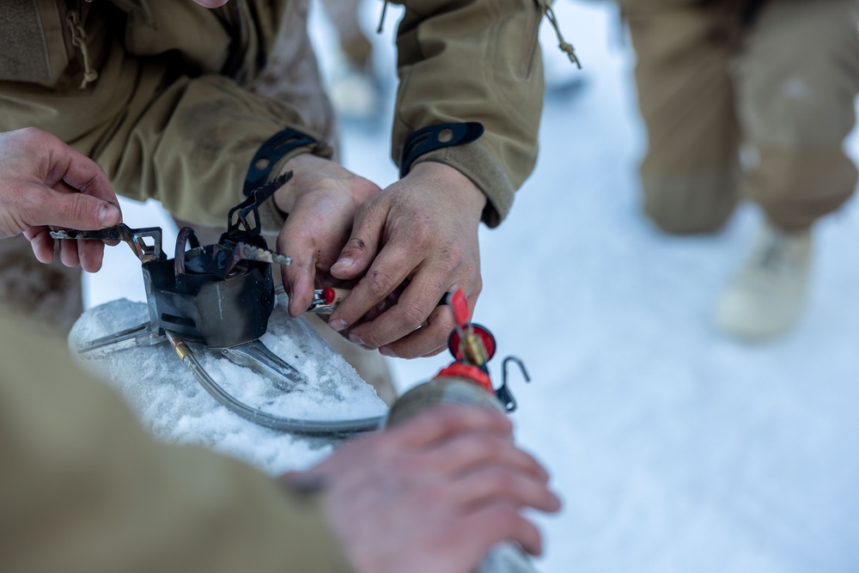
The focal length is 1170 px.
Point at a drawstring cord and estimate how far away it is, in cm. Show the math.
Position in the image: (82, 47)
Edge pixels: (71, 11), (90, 82)
Apparent size = sqrt((90 - 71)^2 + (82 - 11)^2) = 73 px
Actual size ≈ 5.8 cm
Depth = focal length * actual size / apparent size = 1170 * 5.8 / 73 = 93.0 cm
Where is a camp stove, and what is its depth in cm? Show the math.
Position in the image: (218, 305)
Edge pixels: (123, 225), (339, 431)
Apparent size = sqrt((339 - 123)^2 + (431 - 225)^2) = 298 px
Actual size ≈ 21.2 cm
Depth = focal length * actual size / apparent size = 1170 * 21.2 / 298 = 83.2 cm
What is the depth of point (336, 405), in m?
0.795
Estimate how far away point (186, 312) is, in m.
0.819
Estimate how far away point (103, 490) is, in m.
0.564
